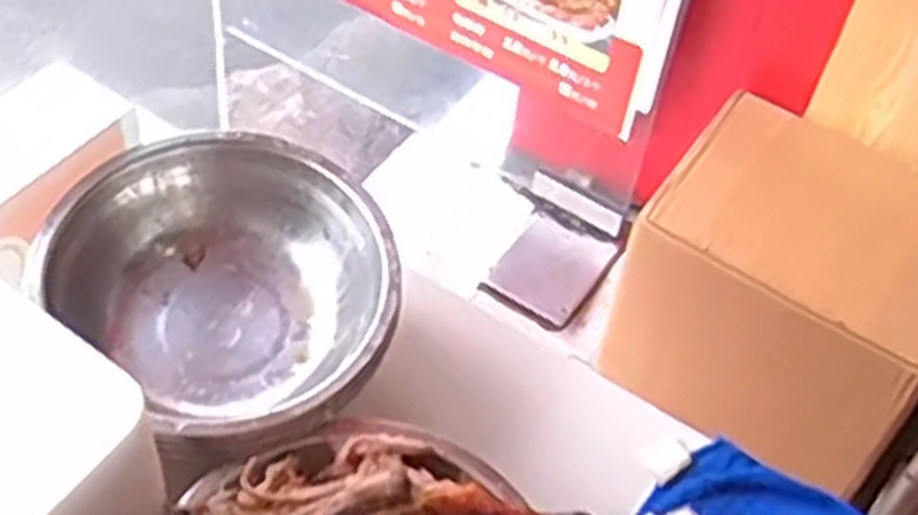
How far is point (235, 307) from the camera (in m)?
0.574
